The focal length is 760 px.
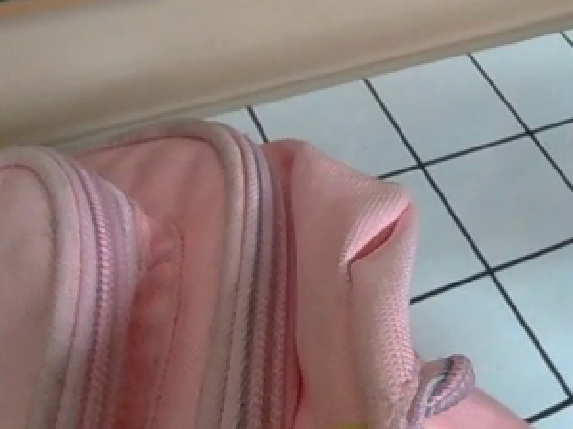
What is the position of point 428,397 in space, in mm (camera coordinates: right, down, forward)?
(16, 20, 84)

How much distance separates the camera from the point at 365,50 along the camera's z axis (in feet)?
2.064

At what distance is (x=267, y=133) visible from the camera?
0.574m

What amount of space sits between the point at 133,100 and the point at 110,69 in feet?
0.118

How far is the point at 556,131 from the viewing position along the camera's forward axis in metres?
0.590

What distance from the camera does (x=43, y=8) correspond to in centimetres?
49.2

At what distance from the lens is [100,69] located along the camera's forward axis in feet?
1.787

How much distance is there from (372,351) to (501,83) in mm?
572

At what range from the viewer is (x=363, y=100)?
0.600 metres

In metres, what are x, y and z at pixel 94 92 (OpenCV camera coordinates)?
(-0.136, -0.088, 0.559)

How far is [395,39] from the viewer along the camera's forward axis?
634mm

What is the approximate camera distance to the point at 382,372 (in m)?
0.085

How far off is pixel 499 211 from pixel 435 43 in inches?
7.27

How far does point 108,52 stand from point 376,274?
1.561 ft

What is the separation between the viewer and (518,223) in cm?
53.4

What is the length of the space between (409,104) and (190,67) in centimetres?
17.2

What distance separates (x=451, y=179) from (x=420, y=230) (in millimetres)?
56

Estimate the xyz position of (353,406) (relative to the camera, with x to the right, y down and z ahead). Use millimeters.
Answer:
(8, 23, 90)
